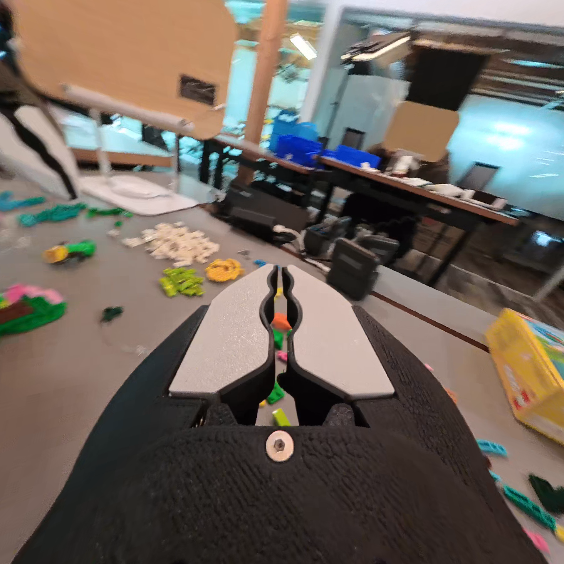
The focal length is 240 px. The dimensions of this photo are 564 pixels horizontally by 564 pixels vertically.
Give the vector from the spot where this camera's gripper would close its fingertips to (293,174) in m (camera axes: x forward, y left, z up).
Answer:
(1.630, -0.083, 0.797)

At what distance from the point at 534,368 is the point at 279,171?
72.54 inches

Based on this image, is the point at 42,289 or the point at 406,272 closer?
the point at 42,289

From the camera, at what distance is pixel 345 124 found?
3.407 m

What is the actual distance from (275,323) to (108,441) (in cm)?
24.0

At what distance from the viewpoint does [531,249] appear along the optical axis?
315.4 cm

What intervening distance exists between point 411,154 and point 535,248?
3.170 meters

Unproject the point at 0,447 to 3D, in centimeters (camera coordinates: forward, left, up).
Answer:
(14.2, 16.9, -9.9)

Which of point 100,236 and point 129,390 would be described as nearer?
point 129,390

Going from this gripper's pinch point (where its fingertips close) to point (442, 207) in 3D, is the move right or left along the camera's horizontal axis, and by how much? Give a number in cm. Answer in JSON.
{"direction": "right", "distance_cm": 95.6}

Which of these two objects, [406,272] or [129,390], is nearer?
[129,390]

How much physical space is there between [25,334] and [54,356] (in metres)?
0.038

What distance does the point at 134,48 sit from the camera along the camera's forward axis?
0.422m

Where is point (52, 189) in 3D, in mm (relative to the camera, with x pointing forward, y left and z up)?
(232, 225, 91)

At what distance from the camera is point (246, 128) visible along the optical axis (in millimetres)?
2708

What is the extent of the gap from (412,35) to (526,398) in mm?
4245

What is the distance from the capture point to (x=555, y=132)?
8.187 feet

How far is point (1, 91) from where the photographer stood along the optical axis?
0.218m

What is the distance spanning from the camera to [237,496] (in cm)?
4.3

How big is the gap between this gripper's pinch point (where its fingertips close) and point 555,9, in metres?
4.145

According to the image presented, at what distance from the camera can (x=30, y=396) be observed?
16.8cm

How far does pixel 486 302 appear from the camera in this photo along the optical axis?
2527 millimetres

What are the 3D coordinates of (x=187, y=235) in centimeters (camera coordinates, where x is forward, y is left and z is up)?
(42.5, 16.9, 8.3)

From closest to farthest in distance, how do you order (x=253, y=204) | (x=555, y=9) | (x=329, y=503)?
(x=329, y=503)
(x=253, y=204)
(x=555, y=9)

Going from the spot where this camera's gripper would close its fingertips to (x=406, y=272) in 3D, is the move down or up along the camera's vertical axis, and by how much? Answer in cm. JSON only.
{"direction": "up", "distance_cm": 9.9}

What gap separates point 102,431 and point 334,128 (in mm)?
4211

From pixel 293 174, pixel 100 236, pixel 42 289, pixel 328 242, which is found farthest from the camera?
pixel 293 174
